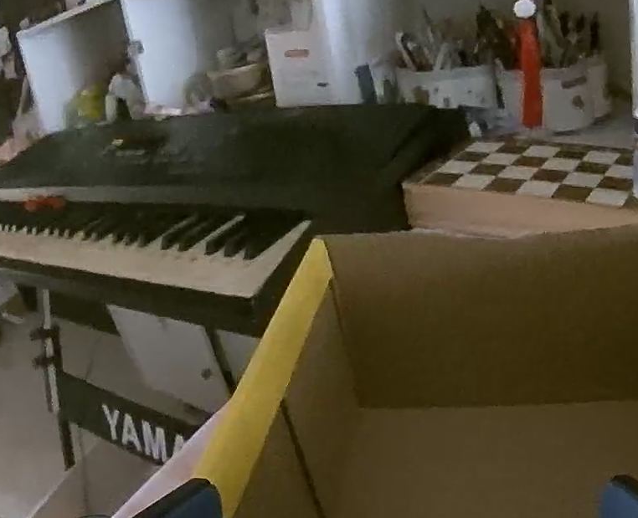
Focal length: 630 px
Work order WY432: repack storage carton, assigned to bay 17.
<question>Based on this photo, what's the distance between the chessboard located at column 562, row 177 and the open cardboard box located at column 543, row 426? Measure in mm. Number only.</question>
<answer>277</answer>
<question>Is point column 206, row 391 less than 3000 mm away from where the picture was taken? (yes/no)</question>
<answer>Yes</answer>
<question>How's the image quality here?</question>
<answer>Soft and a bit grainy, muted light</answer>
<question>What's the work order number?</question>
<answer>WY432</answer>
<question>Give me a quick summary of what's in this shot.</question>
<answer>An open cardboard box with a yellow strip on one edge sits in front of an electronic keyboard on a stand, with a checkered board and cluttered containers behind.</answer>
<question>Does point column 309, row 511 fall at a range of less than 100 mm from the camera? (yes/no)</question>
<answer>No</answer>
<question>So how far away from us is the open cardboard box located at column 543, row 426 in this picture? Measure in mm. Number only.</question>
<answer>337</answer>
